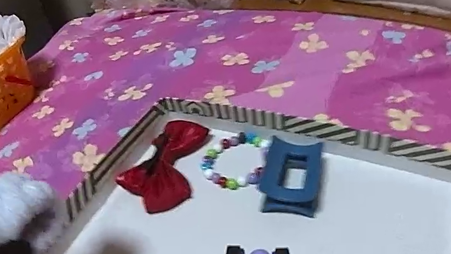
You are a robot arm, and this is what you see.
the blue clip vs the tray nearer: the tray
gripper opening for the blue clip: 47 millimeters
